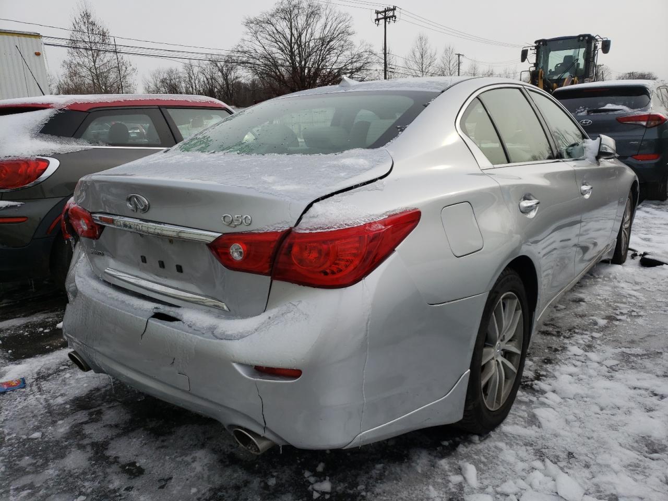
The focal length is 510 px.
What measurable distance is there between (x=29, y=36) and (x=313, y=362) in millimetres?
17051

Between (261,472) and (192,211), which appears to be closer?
(192,211)

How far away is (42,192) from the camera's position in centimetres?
351

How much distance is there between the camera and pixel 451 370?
1823mm

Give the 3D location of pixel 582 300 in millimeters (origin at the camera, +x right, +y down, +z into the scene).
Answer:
(1904, 382, 3902)

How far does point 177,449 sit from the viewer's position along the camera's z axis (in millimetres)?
2189

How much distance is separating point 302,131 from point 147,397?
1565mm

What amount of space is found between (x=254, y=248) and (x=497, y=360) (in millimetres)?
1259

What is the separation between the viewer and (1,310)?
3.97 metres

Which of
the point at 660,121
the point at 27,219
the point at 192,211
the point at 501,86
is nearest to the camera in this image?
the point at 192,211

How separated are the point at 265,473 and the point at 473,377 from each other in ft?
2.96

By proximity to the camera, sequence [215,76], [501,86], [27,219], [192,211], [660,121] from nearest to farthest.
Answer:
1. [192,211]
2. [501,86]
3. [27,219]
4. [660,121]
5. [215,76]

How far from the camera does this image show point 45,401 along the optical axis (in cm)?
261

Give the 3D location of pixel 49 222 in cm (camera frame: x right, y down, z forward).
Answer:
(-198, -20, 355)

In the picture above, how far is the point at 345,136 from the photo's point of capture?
7.06 ft

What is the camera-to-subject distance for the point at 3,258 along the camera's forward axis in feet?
11.3

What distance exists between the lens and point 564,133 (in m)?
3.34

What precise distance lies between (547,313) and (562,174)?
0.77 metres

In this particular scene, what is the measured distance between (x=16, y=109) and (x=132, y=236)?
2.73m

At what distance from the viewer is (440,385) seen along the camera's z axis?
1796mm

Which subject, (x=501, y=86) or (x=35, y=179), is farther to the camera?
(x=35, y=179)

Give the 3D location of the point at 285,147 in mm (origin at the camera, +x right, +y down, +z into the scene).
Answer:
(-207, -442, 2186)

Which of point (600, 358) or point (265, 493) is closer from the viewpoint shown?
point (265, 493)
